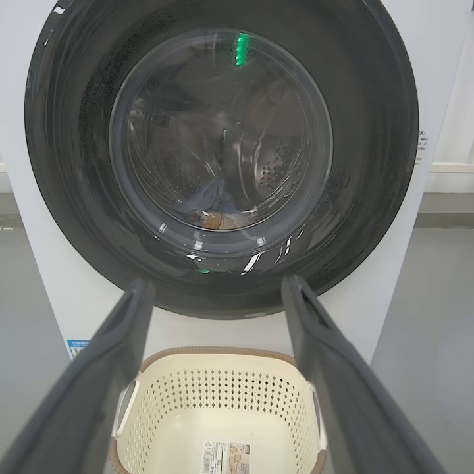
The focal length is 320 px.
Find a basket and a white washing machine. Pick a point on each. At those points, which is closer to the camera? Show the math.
Basket: at (220, 415), depth ≈ 55.7 cm
White washing machine: at (217, 127), depth ≈ 41.9 cm
Depths: 41.9 < 55.7
Closer to the camera: white washing machine
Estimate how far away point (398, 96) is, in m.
0.34
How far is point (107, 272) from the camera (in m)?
0.45
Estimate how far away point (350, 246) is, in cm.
42.5
